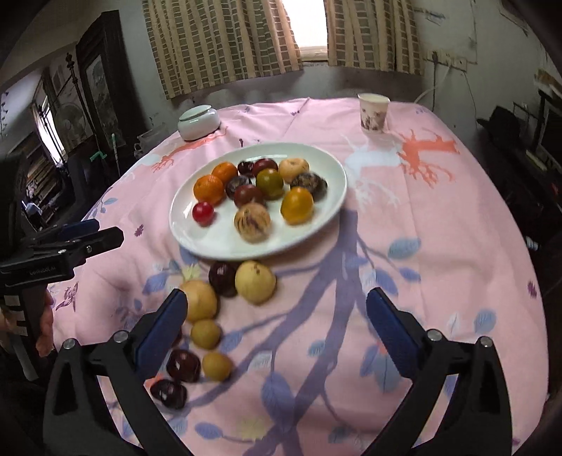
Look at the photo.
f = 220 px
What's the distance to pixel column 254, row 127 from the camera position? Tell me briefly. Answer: The distance from the camera to pixel column 254, row 127 is 54.7 centimeters.
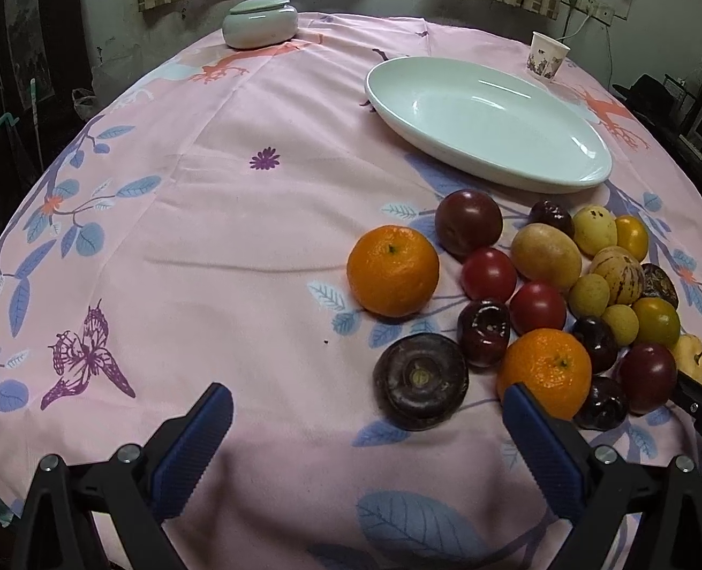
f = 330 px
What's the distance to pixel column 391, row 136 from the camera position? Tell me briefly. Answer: The distance from the camera to pixel column 391, row 136 is 26.1 centimeters.
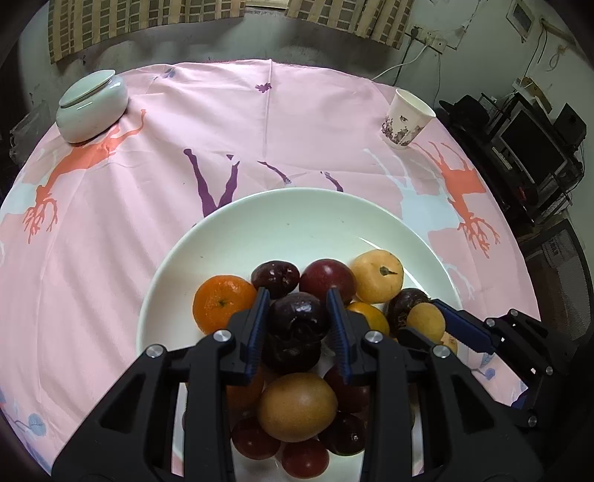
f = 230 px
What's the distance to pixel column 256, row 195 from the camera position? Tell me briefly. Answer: The distance from the camera to pixel column 256, row 195 is 17.4 centimeters.
